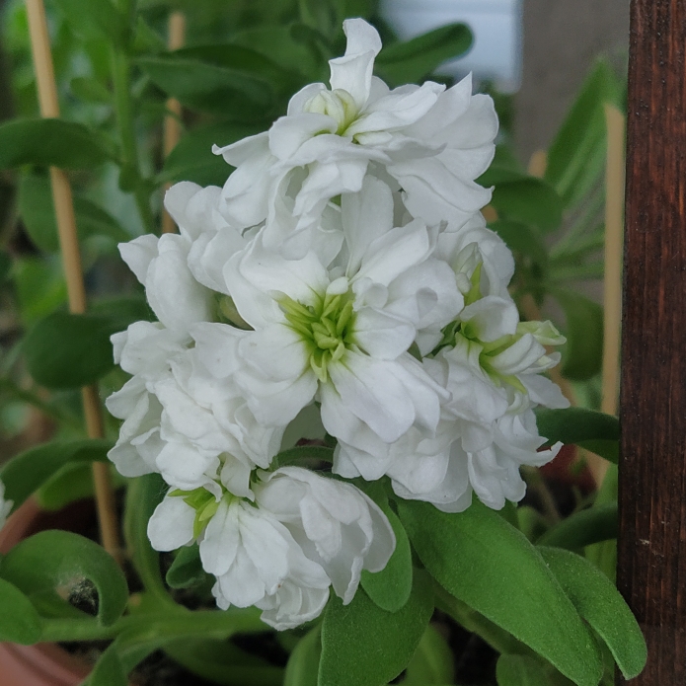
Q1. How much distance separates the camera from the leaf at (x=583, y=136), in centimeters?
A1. It's about 31.7cm away.

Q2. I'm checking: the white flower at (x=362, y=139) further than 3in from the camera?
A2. Yes

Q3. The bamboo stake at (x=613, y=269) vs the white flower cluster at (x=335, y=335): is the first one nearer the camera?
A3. No

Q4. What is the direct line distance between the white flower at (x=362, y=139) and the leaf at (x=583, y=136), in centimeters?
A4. approx 14.7cm

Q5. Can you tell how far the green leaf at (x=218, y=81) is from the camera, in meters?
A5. Maybe 0.261m.

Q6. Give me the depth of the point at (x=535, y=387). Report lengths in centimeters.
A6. 20.6cm or so.

